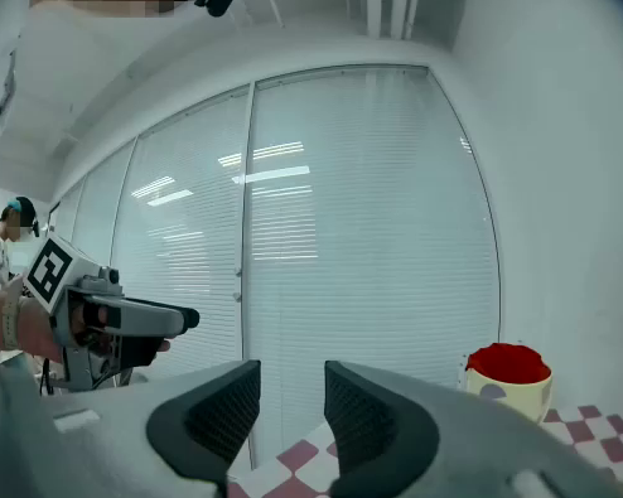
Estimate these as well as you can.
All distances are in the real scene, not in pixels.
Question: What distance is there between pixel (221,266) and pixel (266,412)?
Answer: 671 millimetres

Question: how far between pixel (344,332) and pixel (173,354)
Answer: 828 millimetres

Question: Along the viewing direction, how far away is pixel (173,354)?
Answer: 708 millimetres

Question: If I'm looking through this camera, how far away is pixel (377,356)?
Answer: 632 millimetres

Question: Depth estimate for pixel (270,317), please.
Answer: 712 millimetres

